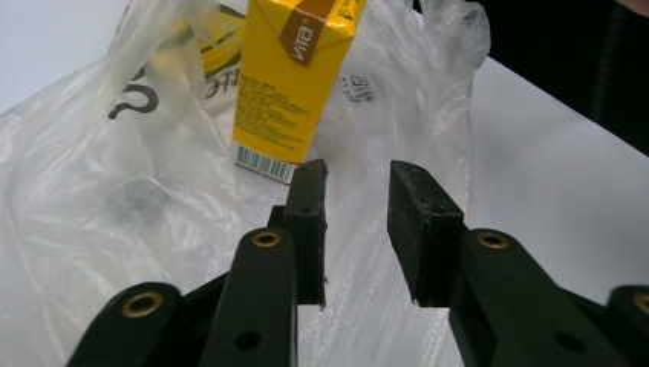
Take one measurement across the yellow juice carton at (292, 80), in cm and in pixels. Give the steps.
Physical size ≈ 3.9 cm
Endpoints: (240, 63), (329, 93)
Size in pixels = sqrt((329 - 240)^2 + (93 - 63)^2) = 94 px
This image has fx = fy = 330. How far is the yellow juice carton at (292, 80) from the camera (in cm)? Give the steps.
Distance from the camera = focal length * physical size / size in pixels = 330 * 3.9 / 94 = 13.7 cm
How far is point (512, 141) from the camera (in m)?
0.285
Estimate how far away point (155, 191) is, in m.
0.179
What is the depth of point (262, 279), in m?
0.060
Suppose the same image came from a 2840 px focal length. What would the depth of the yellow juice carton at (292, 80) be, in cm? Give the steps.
Distance from the camera = focal length * physical size / size in pixels = 2840 * 3.9 / 94 = 117.8 cm
